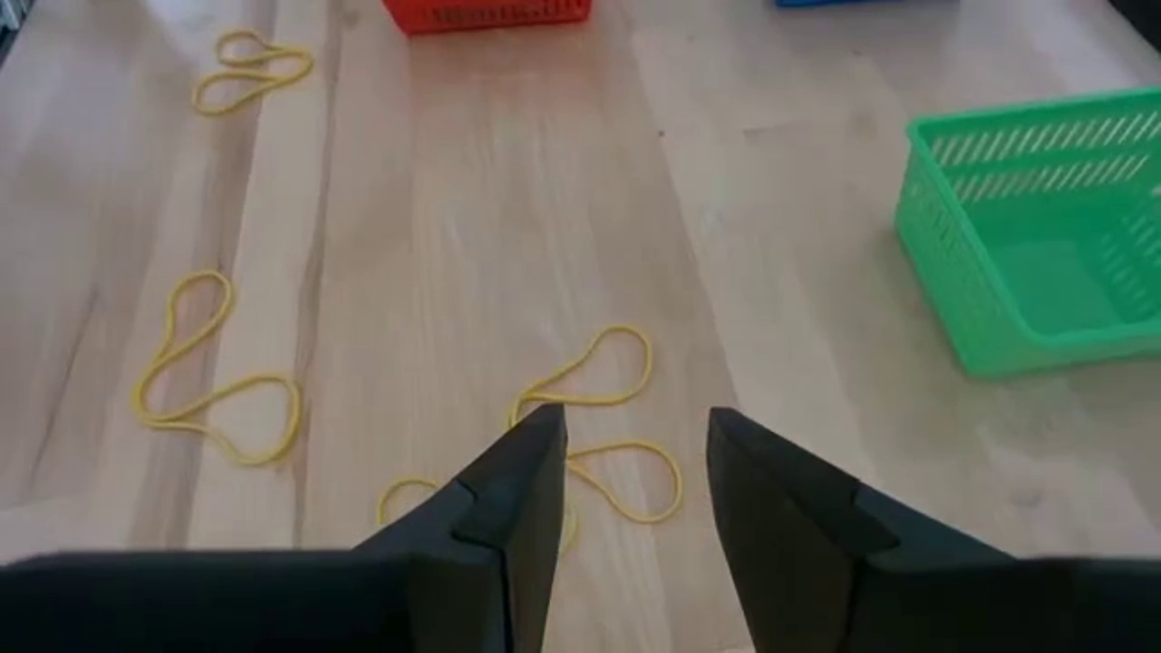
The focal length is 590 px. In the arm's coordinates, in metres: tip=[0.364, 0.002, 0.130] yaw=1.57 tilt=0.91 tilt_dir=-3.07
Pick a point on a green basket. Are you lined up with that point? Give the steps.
Green basket: at (1029, 198)
Spot straight below the gripper: (642, 561)
Offset right in the image: about 0.201 m
Offset up in the image: about 0.165 m
Image right, in the arm's axes = (cos(yaw), sin(yaw)) = (cos(1.57), sin(1.57)) = (0.001, 1.000)
Image up, in the arm's axes = (-sin(yaw), cos(yaw)) = (-1.000, 0.001)
Move = offset right * image right + offset up * image up = 0.201 * (0.001, 1.000) + 0.165 * (-1.000, 0.001) = (-0.165, 0.201) m
Target = tip + move = (0.364, 0.002) + (-0.165, 0.201) = (0.199, 0.203) m
Length of the move = sqrt((-0.165)^2 + 0.201^2) = 0.260 m
Lined up (within 0.02 m)? 0.260 >= 0.02, so no
